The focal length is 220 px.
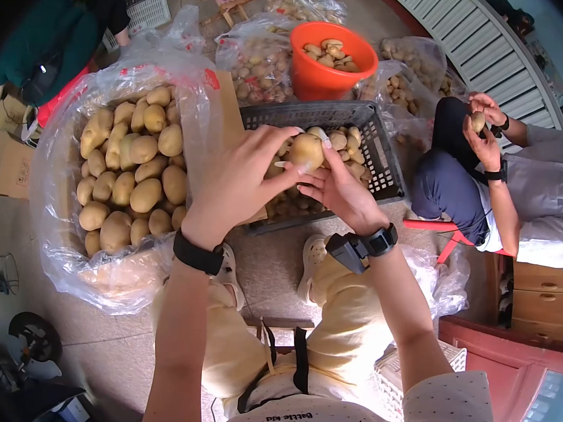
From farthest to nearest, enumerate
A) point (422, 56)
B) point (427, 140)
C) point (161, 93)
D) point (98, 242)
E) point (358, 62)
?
point (422, 56) > point (427, 140) > point (358, 62) > point (161, 93) > point (98, 242)

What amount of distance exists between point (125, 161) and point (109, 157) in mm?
64

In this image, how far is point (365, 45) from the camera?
69.8cm

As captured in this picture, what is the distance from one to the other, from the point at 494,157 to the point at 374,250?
468 mm

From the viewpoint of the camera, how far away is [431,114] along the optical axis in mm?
1009

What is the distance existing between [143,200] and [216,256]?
0.214 meters

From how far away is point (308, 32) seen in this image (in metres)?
0.710

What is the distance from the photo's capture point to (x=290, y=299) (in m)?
0.769

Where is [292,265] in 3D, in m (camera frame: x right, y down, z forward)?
(0.039, 0.194, 0.784)

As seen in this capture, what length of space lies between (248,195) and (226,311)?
0.788 feet

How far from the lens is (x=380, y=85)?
0.794m

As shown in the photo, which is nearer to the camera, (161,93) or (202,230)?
(202,230)

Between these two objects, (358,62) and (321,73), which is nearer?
(321,73)

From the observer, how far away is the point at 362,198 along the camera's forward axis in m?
0.268

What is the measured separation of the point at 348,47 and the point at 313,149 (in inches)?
33.17

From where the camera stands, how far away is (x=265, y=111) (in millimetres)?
602

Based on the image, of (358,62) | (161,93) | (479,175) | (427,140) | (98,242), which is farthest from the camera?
(427,140)

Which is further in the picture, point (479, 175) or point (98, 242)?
point (479, 175)

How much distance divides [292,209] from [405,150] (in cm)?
68.8

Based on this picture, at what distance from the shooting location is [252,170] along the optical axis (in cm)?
22.3

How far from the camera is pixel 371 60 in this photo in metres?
0.713

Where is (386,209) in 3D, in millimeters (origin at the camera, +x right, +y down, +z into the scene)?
(452, -9, 883)

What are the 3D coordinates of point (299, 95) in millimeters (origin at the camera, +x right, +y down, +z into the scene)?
(68, -475, 823)
